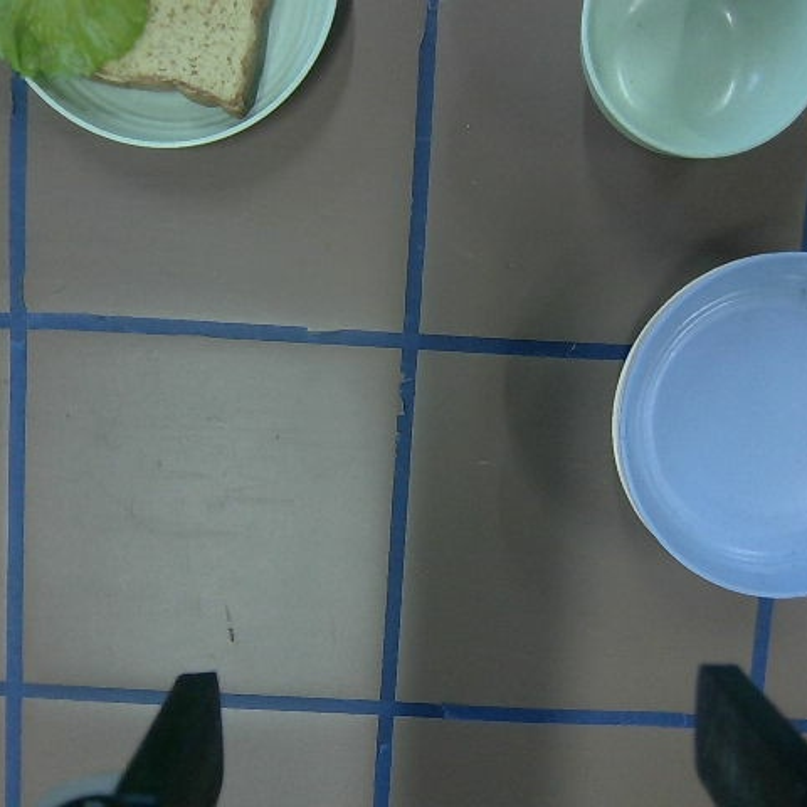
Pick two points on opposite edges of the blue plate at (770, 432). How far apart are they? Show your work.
True size ≈ 20.4 cm
Opposite edges: (770, 254), (770, 596)
Apparent size = 596 - 254 = 342 px
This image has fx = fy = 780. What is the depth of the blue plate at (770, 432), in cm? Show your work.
Depth = focal length · true size / apparent size = 780 · 20.4 / 342 = 46.5 cm
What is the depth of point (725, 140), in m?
0.445
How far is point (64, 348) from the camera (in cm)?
48.7
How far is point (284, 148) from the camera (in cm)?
47.6
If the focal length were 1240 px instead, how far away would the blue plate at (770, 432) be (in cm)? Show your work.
Depth = focal length · true size / apparent size = 1240 · 20.4 / 342 = 74.0 cm
